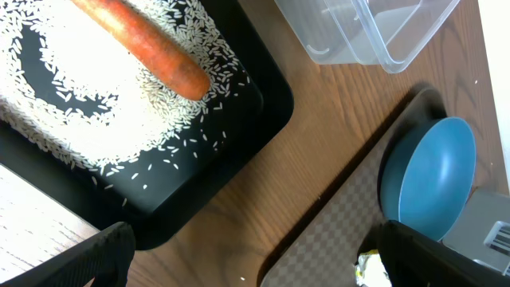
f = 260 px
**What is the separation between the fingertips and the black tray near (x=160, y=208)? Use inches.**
6.5 inches

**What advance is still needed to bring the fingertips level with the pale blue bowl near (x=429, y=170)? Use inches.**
11.7 inches

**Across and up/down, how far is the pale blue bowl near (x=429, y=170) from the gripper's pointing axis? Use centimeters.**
Right: 28.9 centimeters; down: 15.7 centimeters

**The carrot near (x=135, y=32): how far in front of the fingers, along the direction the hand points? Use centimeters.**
12.4 centimeters

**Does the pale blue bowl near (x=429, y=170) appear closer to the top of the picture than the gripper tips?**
Yes

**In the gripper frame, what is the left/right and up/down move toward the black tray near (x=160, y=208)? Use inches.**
Left: 3.4 inches; down: 3.3 inches

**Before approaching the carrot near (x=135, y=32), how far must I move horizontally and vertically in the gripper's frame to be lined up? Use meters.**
Left: 0.084 meters; up: 0.063 meters

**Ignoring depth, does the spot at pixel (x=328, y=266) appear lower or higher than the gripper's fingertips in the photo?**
Lower

